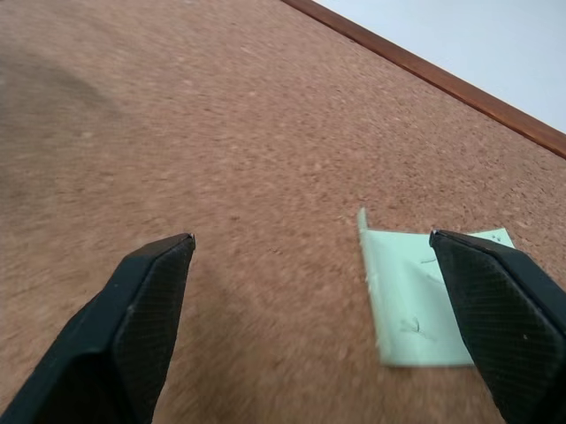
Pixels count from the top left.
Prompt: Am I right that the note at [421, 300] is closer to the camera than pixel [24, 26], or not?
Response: yep

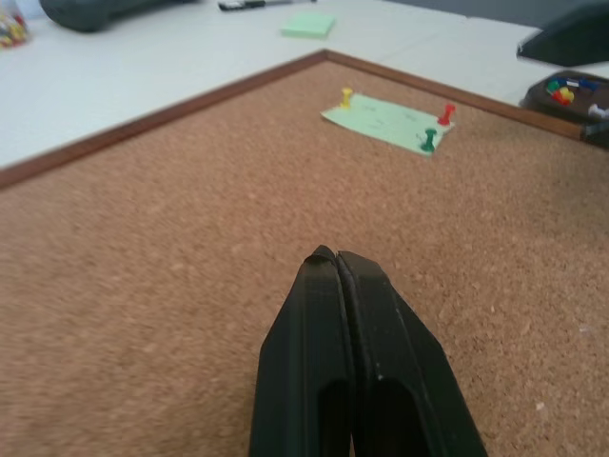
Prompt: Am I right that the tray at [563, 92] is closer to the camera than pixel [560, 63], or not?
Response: nope

